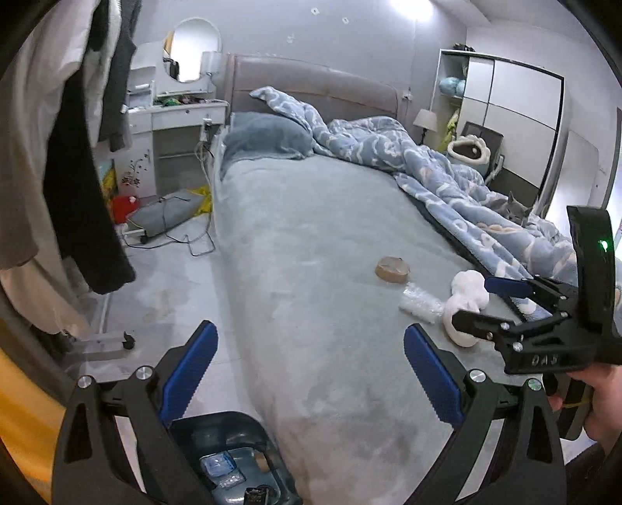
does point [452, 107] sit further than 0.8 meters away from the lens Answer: yes
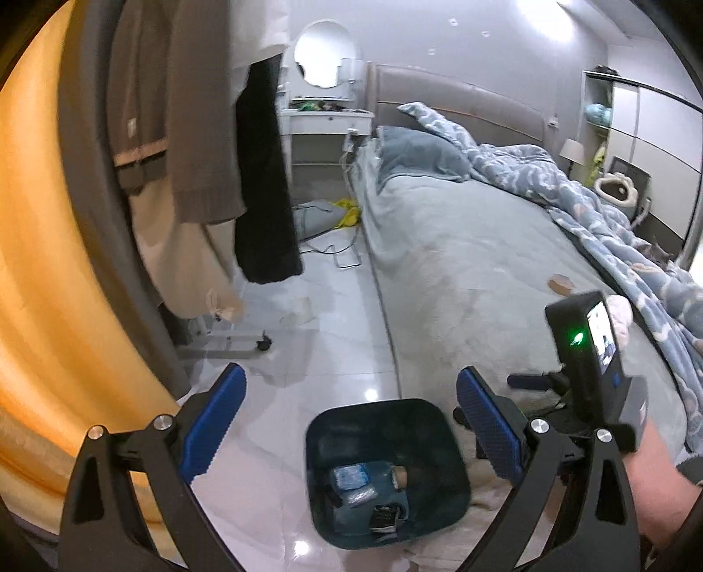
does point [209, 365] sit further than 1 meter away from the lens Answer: no
